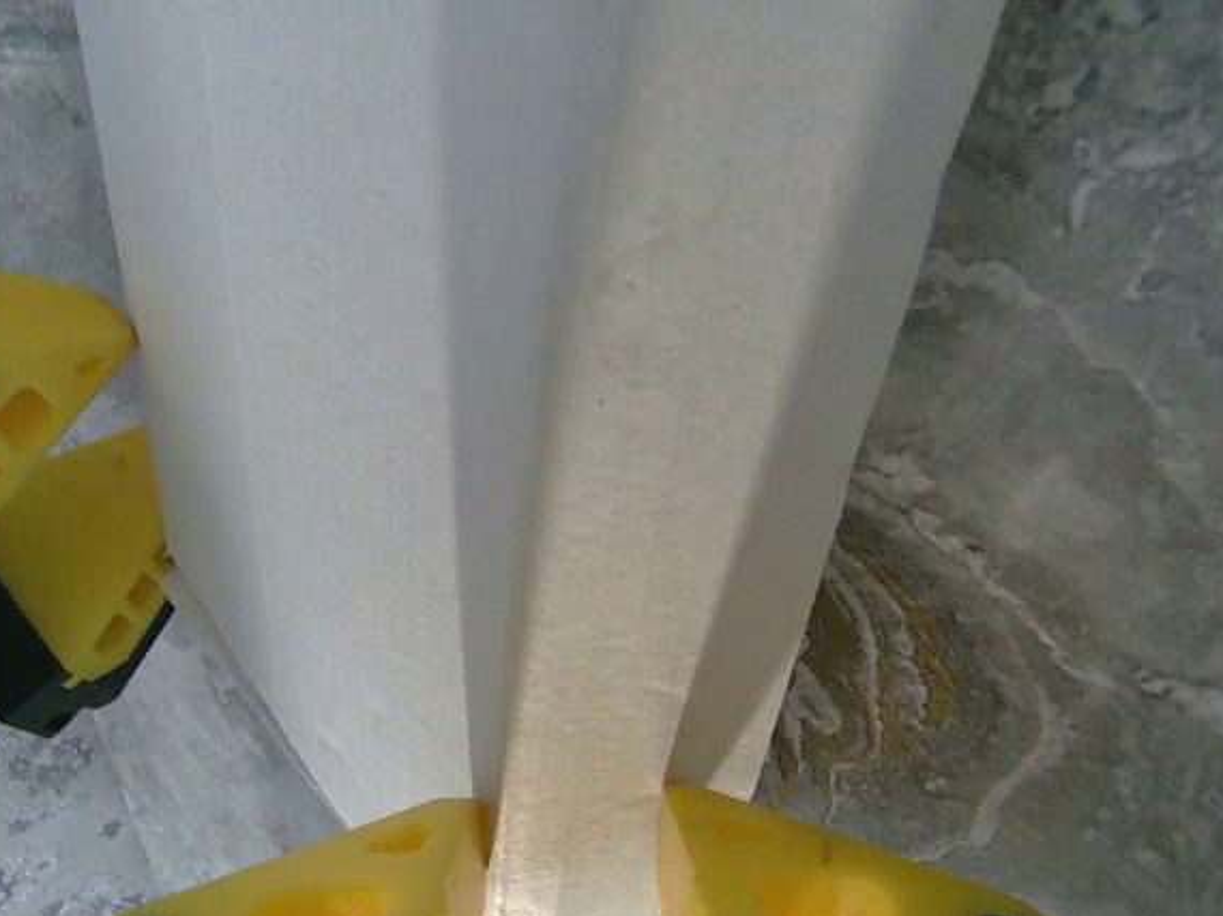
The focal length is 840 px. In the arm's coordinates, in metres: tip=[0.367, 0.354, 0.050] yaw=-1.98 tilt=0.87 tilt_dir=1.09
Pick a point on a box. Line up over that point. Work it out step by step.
Box: at (406, 322)
Going straight down, the gripper lands at: (570, 833)
Gap right in the image ≈ -0.022 m
Gap up in the image ≈ 0.054 m
Image right, in the arm's axes = (cos(yaw), sin(yaw)) = (cos(-1.98), sin(-1.98)) = (-0.398, -0.917)
Image up, in the arm's axes = (-sin(yaw), cos(yaw)) = (0.917, -0.398)
Move = gap right · image right + gap up · image up = -0.022 · (-0.398, -0.917) + 0.054 · (0.917, -0.398) = (0.058, -0.001) m
New position = tip + move = (0.367, 0.354) + (0.058, -0.001) = (0.425, 0.353) m
Distance to move = √(0.058² + (-0.001)²) = 0.058 m
Lined up before moving (within 0.02 m)? 0.058 ≥ 0.02, so no
